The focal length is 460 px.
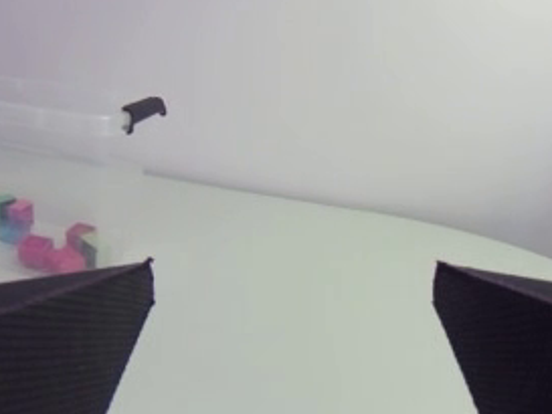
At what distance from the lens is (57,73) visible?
782 mm

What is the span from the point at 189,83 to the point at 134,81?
0.340 ft

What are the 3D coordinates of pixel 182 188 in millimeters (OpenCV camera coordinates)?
(-159, -30, 777)

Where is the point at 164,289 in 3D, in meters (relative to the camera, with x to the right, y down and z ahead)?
(-0.115, 0.087, 0.464)

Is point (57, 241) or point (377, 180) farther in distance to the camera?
point (377, 180)

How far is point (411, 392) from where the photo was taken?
1.164 feet

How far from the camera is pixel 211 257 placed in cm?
54.9

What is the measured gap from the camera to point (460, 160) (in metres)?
0.78

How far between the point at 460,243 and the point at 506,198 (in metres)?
0.18

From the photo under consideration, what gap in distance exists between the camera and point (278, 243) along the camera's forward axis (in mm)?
623

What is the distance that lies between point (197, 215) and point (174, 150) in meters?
0.19

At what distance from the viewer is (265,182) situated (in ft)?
2.70

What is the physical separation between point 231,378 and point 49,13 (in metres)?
0.75

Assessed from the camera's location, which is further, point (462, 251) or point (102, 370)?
point (462, 251)

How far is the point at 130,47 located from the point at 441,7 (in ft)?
1.81

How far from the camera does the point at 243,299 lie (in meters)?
0.47

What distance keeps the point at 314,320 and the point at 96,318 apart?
0.39 metres

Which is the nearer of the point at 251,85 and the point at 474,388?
the point at 474,388

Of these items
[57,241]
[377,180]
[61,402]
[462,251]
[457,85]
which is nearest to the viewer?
[61,402]

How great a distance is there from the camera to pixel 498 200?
2.630 ft

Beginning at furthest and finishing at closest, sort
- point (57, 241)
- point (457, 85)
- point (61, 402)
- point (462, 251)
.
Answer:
1. point (457, 85)
2. point (462, 251)
3. point (57, 241)
4. point (61, 402)

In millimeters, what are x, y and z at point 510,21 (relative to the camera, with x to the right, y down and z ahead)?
(413, -320, 685)

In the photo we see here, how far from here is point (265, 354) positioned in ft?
1.27
